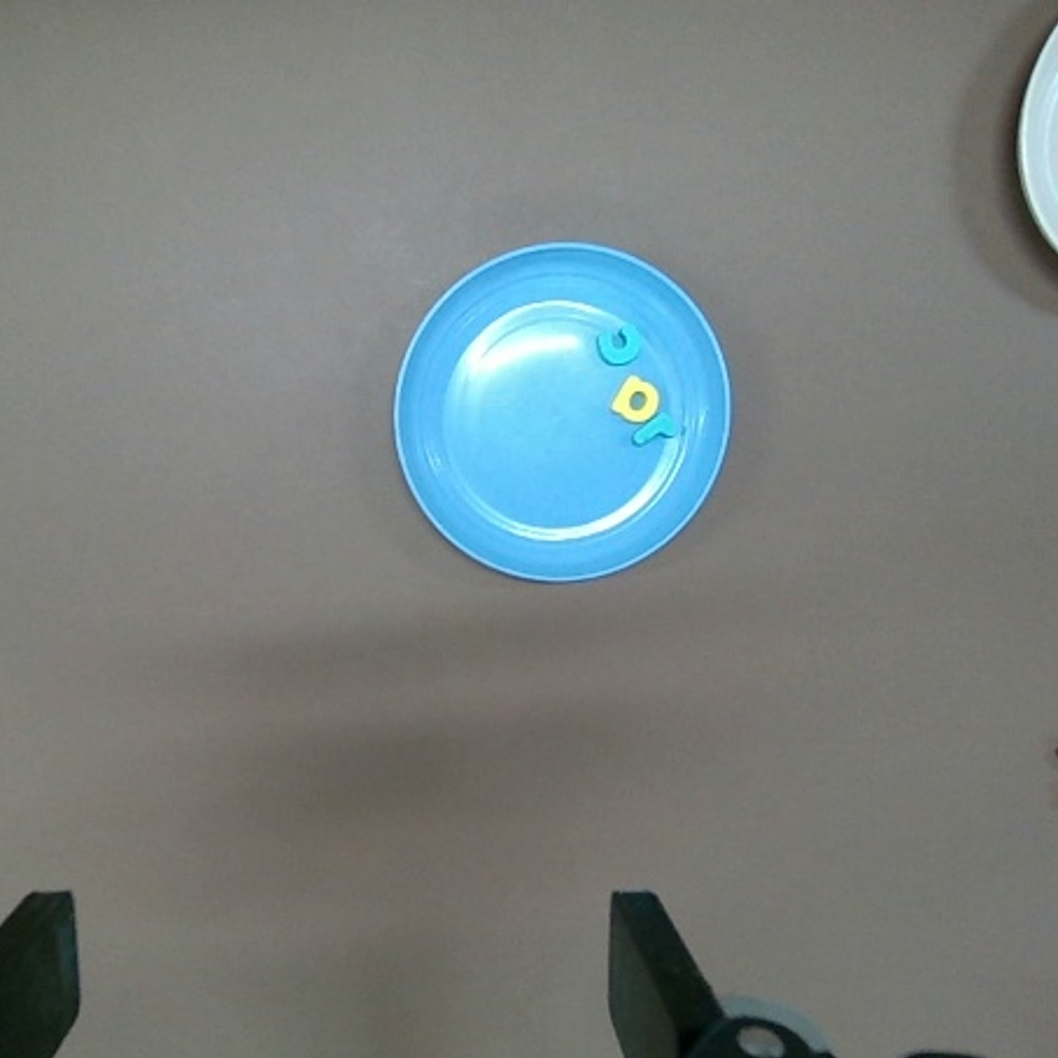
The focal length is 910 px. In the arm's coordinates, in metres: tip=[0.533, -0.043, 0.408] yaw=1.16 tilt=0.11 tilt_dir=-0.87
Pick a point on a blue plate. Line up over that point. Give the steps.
Blue plate: pixel (560, 471)
Spot straight below the gripper: (419, 543)
Offset right in the picture ≈ 0.088 m
Offset up in the picture ≈ 0.044 m
Picture right, in the arm's axes = (cos(yaw), sin(yaw)) = (cos(1.16), sin(1.16)) = (0.399, 0.917)
Picture up, in the arm's axes = (-sin(yaw), cos(yaw)) = (-0.917, 0.399)
Move = offset right × picture right + offset up × picture up = 0.088 × (0.399, 0.917) + 0.044 × (-0.917, 0.399) = (-0.005, 0.098) m
Target = tip + move = (0.533, -0.043) + (-0.005, 0.098) = (0.528, 0.055) m
Distance to move = √((-0.005)² + 0.098²) = 0.098 m
Lined up before moving (within 0.02 m)? 0.098 ≥ 0.02, so no
